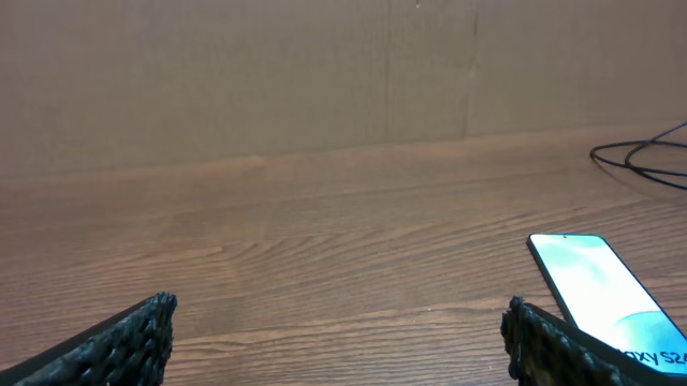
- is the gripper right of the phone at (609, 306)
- Nope
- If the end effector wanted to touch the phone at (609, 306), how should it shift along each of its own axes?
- 22.1 cm right, 13.9 cm down, 14.7 cm forward
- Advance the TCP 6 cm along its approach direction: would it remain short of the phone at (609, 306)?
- Yep
